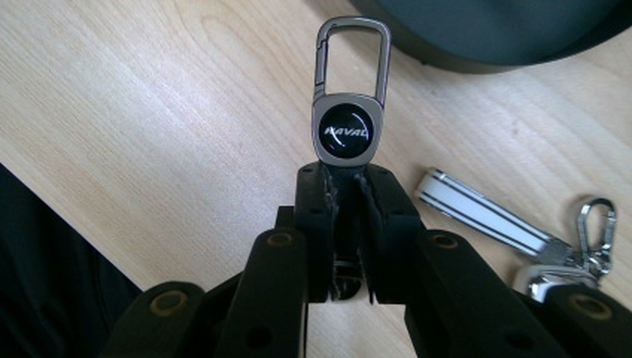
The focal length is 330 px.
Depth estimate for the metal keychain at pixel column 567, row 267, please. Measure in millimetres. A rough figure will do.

About 166 mm

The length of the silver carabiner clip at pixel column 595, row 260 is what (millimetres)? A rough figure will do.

About 40 mm

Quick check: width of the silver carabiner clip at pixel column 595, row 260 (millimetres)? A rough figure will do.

About 19 mm

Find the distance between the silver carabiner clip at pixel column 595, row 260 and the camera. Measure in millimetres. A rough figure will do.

About 172 mm

